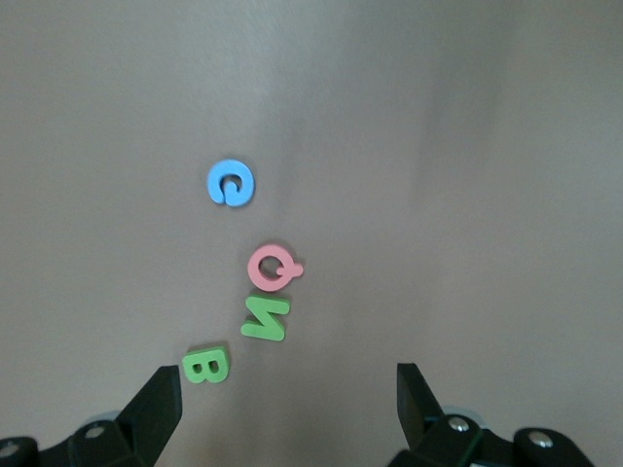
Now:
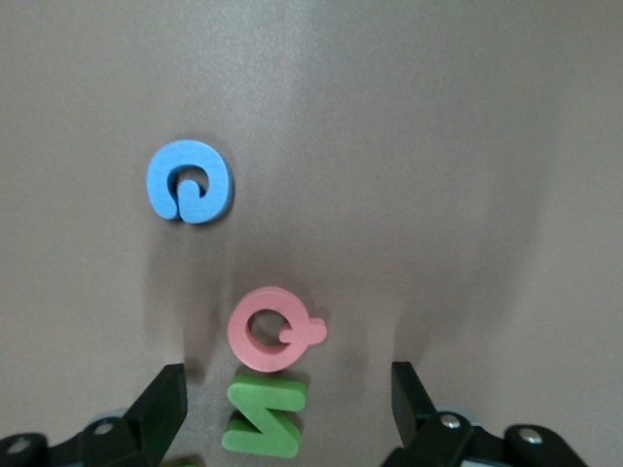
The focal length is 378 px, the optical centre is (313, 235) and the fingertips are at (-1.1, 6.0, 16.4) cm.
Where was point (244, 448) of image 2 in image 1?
[253, 334]
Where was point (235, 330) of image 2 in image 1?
[251, 266]
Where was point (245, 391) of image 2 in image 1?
[255, 301]
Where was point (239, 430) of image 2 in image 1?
[251, 323]
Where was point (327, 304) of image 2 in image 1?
[304, 255]
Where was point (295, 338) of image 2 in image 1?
[285, 272]
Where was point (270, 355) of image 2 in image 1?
[270, 281]
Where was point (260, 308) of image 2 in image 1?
[266, 255]
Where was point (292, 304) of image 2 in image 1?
[284, 254]
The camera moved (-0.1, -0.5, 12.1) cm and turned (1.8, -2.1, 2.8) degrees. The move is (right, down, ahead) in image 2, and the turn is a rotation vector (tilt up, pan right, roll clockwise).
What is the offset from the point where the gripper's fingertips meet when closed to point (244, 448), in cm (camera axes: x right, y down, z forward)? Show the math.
Same point in image 1: (253, 334)
Lens distortion: small
With the camera's turn undone = (253, 334) rotated by (-1.8, 2.1, -2.8) degrees = (272, 349)
Parallax in y = 349 - 448 = -99 px
Pixels from centre = 349 - 235 = 114 px
Depth = (focal length * move down - pixels from centre * move ahead) / parallax = (378 * (-0.5) - 114 * 12.1) / (-99) = (-189 - 1379.4) / (-99) = -1568.4 / (-99) = 15.8 cm
Right of the camera = (x - centre x) * depth / focal length = (244 - 313) * 15.8 / 378 = -2.9 cm
Down from the camera = (y - centre y) * depth / focal length = (448 - 235) * 15.8 / 378 = 8.9 cm
Offset = (right, down, depth) - fingertips = (-2.9, 8.9, 15.8) - (-1.1, 6.0, 16.4) = (-1.8, 2.9, -0.6) cm
Between the fingers? no
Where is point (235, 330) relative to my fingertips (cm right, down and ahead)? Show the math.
Same point in image 1: (251, 266)
Lens distortion: small
With the camera's turn undone = (251, 266) rotated by (-1.8, 2.1, -2.8) degrees = (267, 280)
Parallax in y = 280 - 330 = -50 px
Pixels from centre = 280 - 235 = 45 px
Depth = (focal length * move down - pixels from centre * move ahead) / parallax = (378 * (-0.5) - 45 * 12.1) / (-50) = (-189 - 544.5) / (-50) = -733.5 / (-50) = 14.7 cm
Right of the camera = (x - centre x) * depth / focal length = (235 - 313) * 14.7 / 378 = -3.0 cm
Down from the camera = (y - centre y) * depth / focal length = (330 - 235) * 14.7 / 378 = 3.7 cm
Offset = (right, down, depth) - fingertips = (-3.0, 3.7, 14.7) - (-1.1, 6.0, 16.4) = (-1.9, -2.3, -1.7) cm
Between the fingers? no
